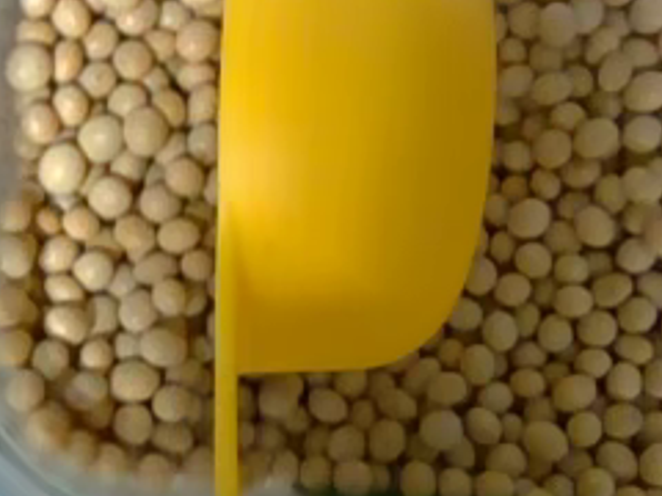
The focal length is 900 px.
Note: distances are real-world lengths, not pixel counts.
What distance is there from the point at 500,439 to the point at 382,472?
0.070 feet

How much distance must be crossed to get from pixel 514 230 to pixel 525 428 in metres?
0.033

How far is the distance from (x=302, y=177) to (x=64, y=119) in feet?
0.164

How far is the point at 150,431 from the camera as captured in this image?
0.134 metres

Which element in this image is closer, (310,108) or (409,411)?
(310,108)

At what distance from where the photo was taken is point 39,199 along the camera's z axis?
0.134 m

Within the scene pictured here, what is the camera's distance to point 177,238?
137 millimetres

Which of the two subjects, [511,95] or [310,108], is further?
[511,95]

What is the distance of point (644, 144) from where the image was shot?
15.9cm

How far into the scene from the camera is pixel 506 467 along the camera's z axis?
150 millimetres

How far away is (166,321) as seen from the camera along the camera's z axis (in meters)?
0.137

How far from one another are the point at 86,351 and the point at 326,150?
0.171 ft

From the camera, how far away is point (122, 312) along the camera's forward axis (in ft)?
0.443

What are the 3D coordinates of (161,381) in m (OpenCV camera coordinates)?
(-0.026, 0.021, 0.136)

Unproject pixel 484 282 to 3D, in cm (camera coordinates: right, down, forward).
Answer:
(2.5, 0.6, 15.7)

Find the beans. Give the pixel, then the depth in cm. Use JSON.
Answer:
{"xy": [635, 263], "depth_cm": 15.8}

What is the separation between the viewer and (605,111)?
0.161m

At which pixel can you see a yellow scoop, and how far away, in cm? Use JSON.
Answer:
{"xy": [346, 125], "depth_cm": 10.7}
